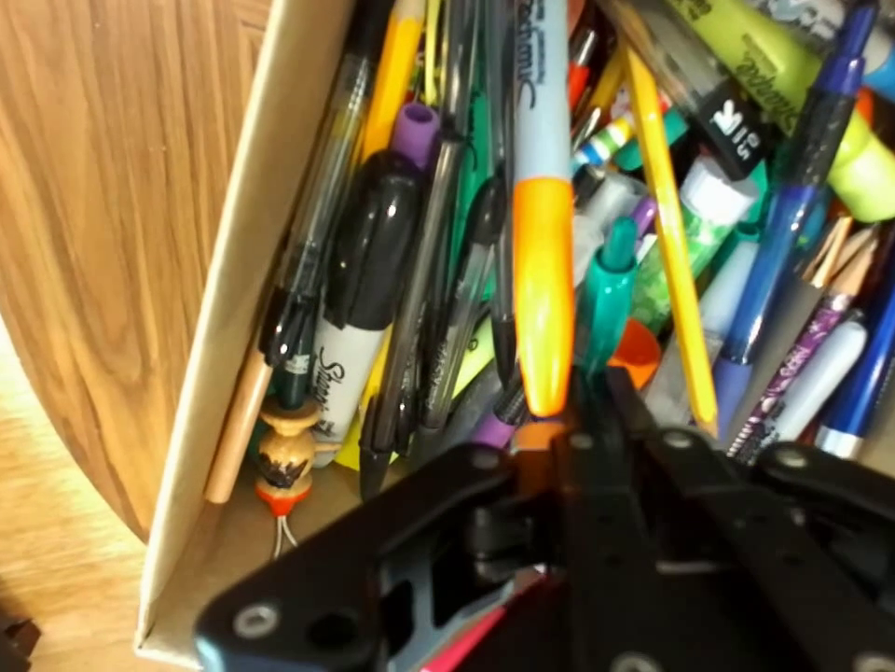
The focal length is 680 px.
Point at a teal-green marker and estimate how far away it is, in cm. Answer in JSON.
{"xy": [607, 303], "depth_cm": 15.9}
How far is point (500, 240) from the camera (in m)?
0.170
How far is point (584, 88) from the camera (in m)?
0.177
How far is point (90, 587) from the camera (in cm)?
164.5
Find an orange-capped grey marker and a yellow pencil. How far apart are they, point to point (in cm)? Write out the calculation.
Orange-capped grey marker: pixel (543, 289), depth ≈ 14.5 cm
Yellow pencil: pixel (672, 234), depth ≈ 17.8 cm
Offset in the image plane ≈ 4.1 cm
Depth offset = 17.8 − 14.5 = 3.3 cm
Distance = √(offset in the image plane² + depth offset²) = √(4.1² + 3.3²) = 5.3 cm
